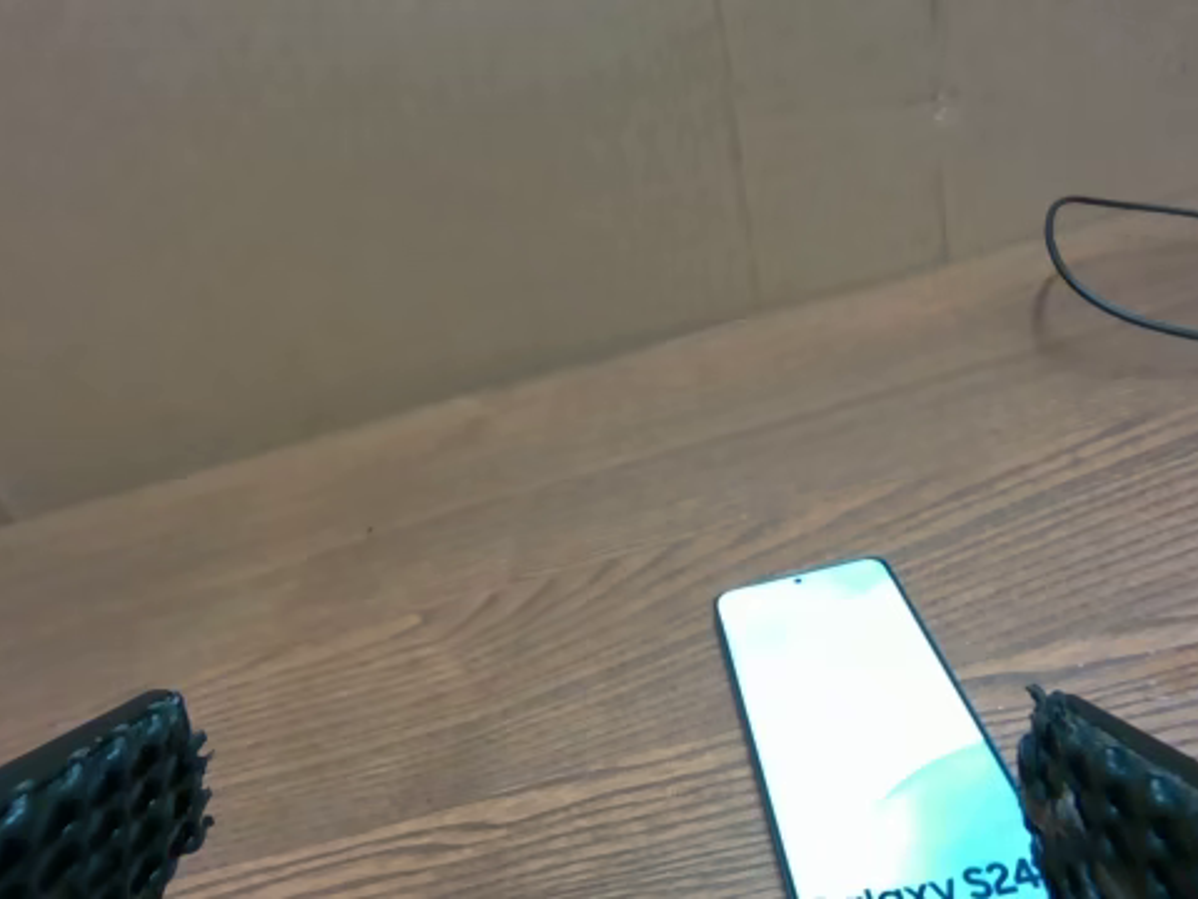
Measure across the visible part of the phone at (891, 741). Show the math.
Real span ≈ 7.4 cm
Edge pixels: (760, 777), (977, 719)
Span in the image = sqrt((977 - 760)^2 + (777 - 719)^2) = 225 px
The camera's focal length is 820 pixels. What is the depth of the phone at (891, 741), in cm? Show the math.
Distance = focal length * real span / span in the image = 820 * 7.4 / 225 = 27.0 cm
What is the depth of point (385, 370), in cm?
64.2
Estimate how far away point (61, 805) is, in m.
0.074
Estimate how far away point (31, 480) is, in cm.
67.8
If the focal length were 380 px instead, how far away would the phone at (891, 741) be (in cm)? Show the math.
Distance = focal length * real span / span in the image = 380 * 7.4 / 225 = 12.5 cm
